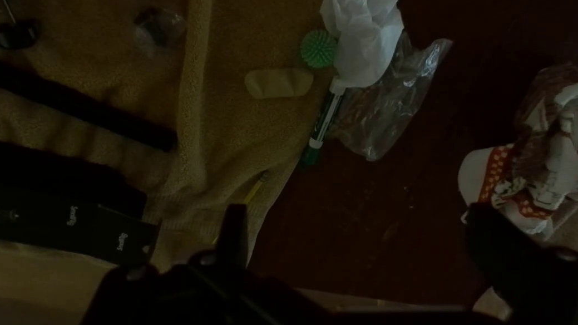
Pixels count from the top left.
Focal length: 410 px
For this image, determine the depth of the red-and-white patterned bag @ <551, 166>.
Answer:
49.0 centimetres or so.
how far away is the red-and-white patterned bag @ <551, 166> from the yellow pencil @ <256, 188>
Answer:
roughly 35.9 centimetres
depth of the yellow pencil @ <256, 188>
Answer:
About 53.8 centimetres from the camera.
